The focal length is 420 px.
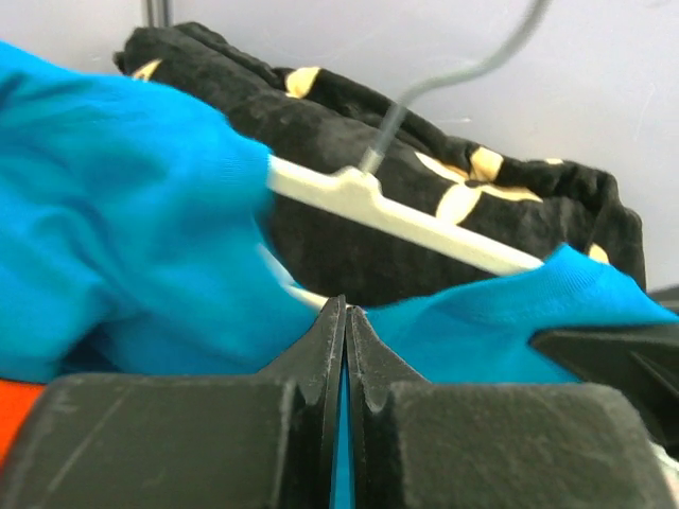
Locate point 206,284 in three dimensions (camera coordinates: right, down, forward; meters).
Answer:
(-0.050, 0.009, 0.148)

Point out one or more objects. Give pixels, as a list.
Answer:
- white hanger [424, 222]

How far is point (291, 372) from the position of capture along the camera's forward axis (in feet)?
0.269

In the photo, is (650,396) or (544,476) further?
(650,396)

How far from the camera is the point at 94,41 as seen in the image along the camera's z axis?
0.547 metres

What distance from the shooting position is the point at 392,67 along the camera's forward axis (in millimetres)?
522

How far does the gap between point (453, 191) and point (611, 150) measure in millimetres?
207

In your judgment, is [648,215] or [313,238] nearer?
[313,238]

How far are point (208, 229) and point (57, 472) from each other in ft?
0.383

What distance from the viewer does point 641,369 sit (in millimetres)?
166

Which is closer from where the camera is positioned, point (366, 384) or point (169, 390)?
point (169, 390)

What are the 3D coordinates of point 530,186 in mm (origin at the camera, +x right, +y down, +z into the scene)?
(193, -75, 430)

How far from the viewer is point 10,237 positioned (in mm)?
133

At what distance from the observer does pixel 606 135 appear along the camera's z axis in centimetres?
46.6

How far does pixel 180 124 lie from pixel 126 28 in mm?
590

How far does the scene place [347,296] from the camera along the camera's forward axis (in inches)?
16.40

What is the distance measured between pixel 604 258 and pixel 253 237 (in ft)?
1.189

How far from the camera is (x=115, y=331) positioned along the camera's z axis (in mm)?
160
